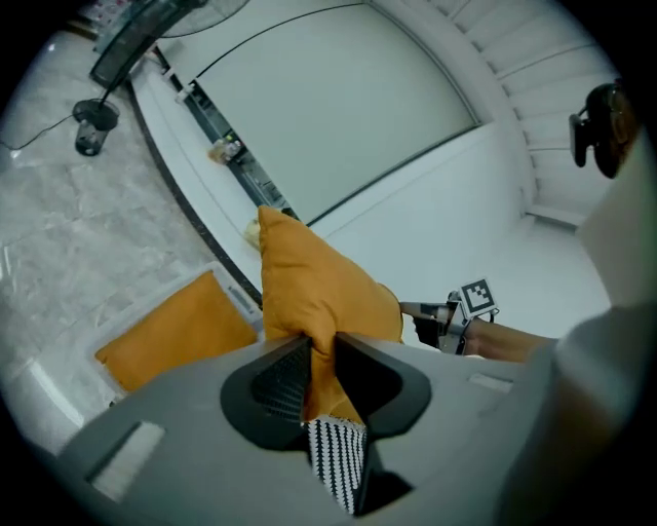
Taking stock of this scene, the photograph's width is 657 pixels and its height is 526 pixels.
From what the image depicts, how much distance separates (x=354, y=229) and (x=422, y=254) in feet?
1.76

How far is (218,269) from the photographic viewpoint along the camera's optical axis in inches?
23.94

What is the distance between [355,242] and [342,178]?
18.36 inches

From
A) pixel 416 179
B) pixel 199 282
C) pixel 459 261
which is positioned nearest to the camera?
pixel 199 282

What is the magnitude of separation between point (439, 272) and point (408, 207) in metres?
0.59

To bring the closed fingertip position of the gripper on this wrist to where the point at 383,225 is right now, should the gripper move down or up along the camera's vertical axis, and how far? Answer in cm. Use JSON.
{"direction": "up", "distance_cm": 28.8}

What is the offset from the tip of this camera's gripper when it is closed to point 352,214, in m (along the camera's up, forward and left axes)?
(0.344, 0.789, -0.157)

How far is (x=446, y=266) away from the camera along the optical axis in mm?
1037

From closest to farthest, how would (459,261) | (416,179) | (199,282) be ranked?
(199,282), (416,179), (459,261)

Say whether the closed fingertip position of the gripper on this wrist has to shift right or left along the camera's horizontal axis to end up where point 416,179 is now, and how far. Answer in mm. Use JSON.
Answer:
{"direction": "right", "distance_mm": 570}

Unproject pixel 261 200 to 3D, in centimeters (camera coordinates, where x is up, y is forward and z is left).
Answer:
(50.3, 116.2, 52.0)

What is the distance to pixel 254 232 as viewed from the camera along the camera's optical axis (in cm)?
80.2

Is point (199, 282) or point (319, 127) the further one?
point (319, 127)

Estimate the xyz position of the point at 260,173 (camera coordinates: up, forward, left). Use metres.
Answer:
(0.795, 1.206, 0.575)

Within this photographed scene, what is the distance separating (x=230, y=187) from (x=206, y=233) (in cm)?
36.4

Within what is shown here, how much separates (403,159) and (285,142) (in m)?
0.85

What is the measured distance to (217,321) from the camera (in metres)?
0.56

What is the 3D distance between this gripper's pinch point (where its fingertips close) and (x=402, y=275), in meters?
1.09

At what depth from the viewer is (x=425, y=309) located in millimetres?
273

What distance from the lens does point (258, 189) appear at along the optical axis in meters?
1.22

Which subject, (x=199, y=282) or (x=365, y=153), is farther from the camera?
(x=365, y=153)

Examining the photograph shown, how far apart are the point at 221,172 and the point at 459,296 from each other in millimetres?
1399

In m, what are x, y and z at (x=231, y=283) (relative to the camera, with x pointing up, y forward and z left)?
(-0.094, 0.644, 0.429)

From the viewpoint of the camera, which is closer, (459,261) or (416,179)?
(416,179)

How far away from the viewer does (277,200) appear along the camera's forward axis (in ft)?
4.18

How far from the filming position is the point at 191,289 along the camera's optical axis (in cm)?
49.2

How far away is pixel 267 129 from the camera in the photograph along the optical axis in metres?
0.85
